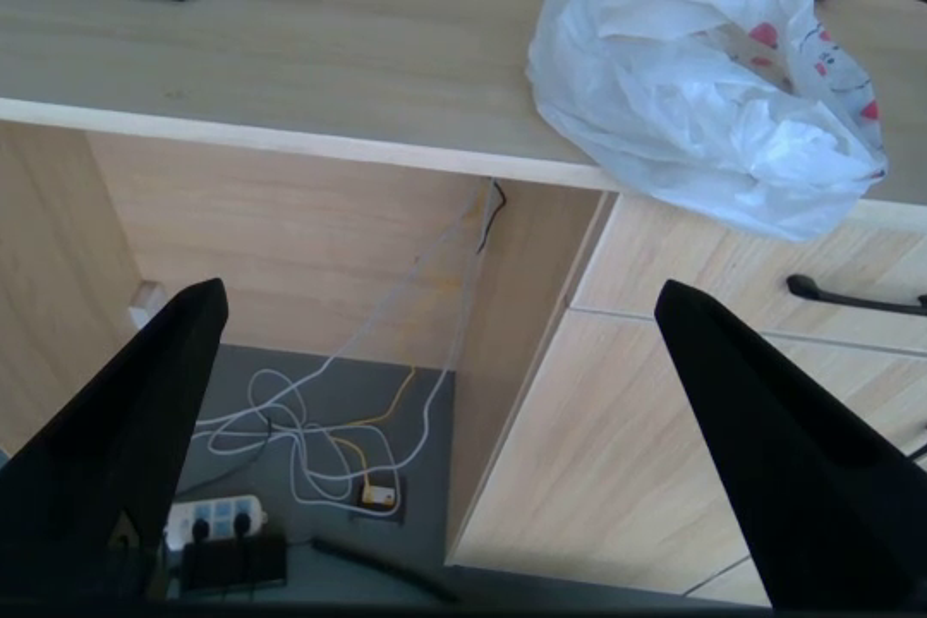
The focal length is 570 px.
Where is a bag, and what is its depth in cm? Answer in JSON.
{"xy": [714, 103], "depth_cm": 32.5}
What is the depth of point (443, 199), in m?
1.005
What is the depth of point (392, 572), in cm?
111.3
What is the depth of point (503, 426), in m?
0.699
